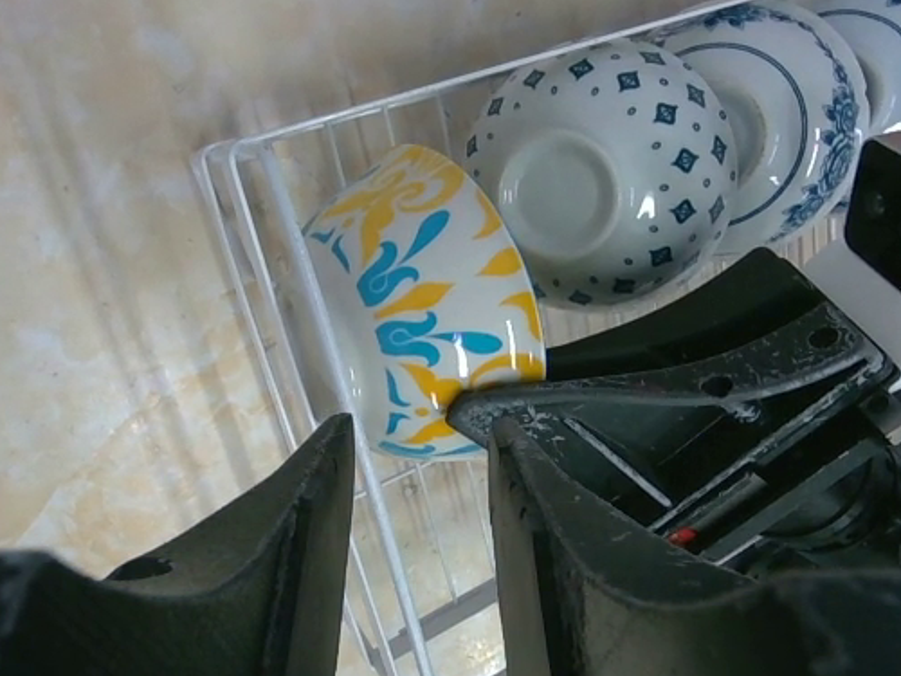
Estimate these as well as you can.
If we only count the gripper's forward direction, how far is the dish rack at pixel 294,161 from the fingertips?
approx. 19.8 cm
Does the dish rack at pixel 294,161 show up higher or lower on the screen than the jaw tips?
higher
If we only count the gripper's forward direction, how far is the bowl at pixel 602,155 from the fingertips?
approx. 13.4 cm
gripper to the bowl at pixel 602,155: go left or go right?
right
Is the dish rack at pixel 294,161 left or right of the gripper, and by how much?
left by 6.1 cm
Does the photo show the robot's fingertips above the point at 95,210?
no
